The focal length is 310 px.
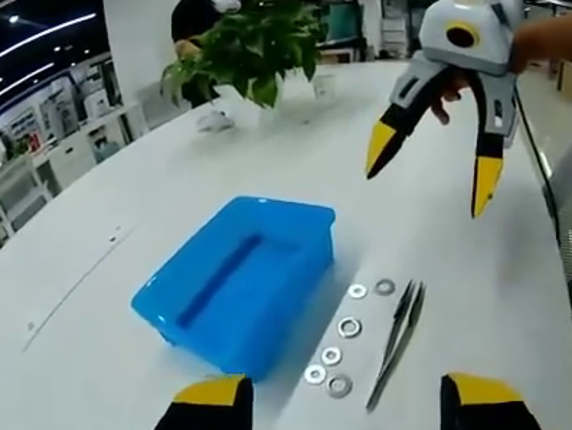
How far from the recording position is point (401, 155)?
46.6 cm

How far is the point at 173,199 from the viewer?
49.6cm

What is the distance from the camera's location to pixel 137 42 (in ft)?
8.621

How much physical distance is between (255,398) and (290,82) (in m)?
1.294

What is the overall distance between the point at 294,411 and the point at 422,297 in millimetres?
142

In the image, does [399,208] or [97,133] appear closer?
[399,208]

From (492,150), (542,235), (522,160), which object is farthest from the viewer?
(522,160)

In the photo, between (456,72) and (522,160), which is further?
(522,160)

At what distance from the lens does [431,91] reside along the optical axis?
232 millimetres

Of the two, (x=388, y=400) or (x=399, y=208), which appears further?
(x=399, y=208)

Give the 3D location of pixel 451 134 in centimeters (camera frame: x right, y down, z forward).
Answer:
(31.4, -16.3, 51.5)

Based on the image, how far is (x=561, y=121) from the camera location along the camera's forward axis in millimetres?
2407

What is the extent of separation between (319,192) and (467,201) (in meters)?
0.197

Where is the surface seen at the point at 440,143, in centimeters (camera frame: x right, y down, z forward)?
(27.0, -13.4, 48.6)

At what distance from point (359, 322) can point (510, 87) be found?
0.777ft

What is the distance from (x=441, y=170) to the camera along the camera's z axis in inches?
15.85

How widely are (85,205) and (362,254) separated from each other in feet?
2.104

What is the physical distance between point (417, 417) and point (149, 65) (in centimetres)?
347.2

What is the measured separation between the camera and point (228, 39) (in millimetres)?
580

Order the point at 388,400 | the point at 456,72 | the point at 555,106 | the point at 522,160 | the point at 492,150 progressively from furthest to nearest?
the point at 555,106 > the point at 522,160 > the point at 456,72 > the point at 492,150 > the point at 388,400

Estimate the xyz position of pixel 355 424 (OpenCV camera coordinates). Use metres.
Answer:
(0.040, 0.137, 0.162)

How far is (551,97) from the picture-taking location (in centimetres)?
316.1

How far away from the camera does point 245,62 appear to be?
1.957 feet
